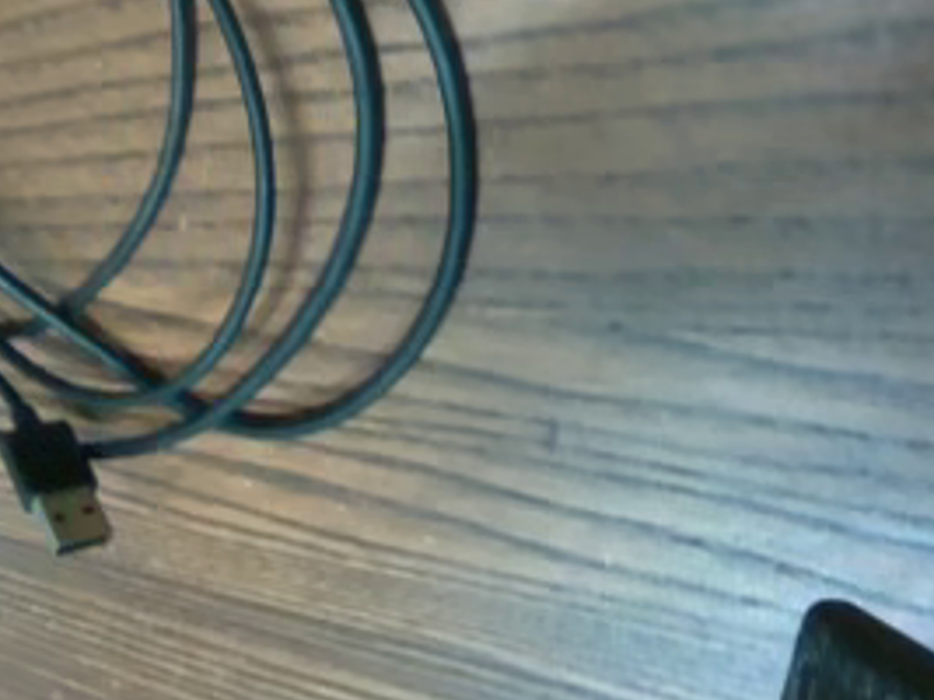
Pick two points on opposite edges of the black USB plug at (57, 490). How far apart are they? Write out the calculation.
Physical size ~ 2.9 cm
Endpoints: (36, 420), (74, 547)
Apparent size = sqrt((74 - 36)**2 + (547 - 420)**2) = 133 px
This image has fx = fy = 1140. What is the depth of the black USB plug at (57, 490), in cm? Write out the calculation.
Depth = focal length * physical size / apparent size = 1140 * 2.9 / 133 = 24.9 cm
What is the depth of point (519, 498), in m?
0.202
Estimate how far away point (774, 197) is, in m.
0.163
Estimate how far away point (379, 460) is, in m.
0.216
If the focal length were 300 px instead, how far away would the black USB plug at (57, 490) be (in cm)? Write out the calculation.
Depth = focal length * physical size / apparent size = 300 * 2.9 / 133 = 6.5 cm
